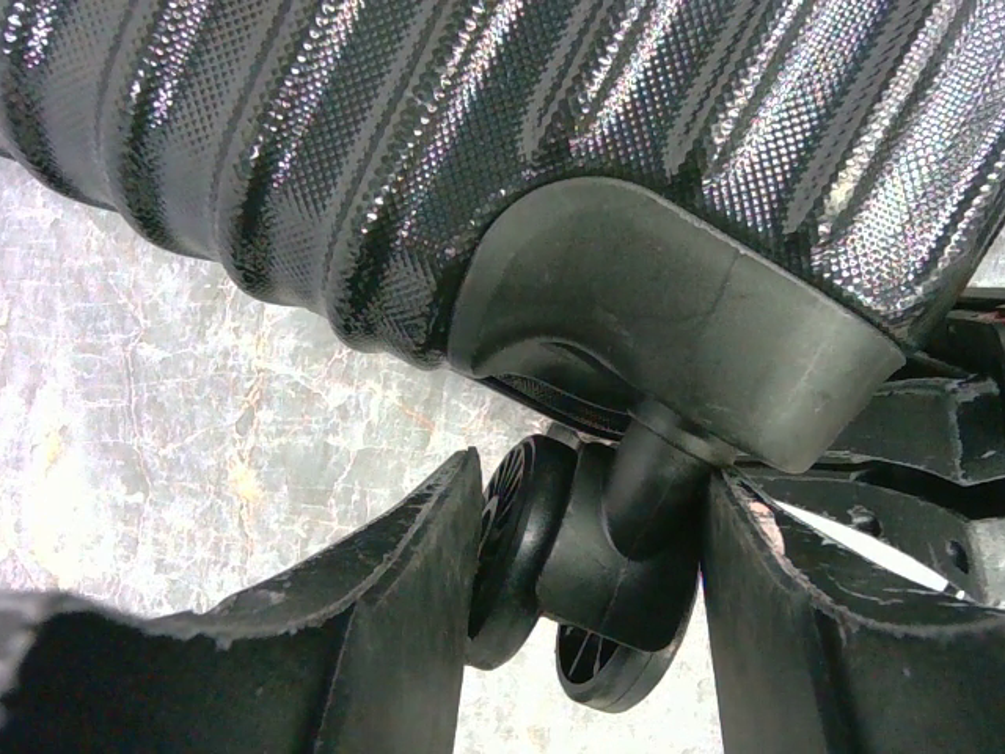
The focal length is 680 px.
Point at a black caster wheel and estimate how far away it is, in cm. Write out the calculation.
Pixel: (534, 475)
Edges: (484, 668), (541, 436)
Size in the image = sqrt((541 - 484)^2 + (668 - 436)^2) = 239 px
Physical size ≈ 4.7 cm
Distance from the camera = focal length * physical size / size in the image = 680 * 4.7 / 239 = 13.4 cm
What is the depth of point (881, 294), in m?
0.10
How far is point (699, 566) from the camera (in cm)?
13.8
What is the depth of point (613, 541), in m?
0.13
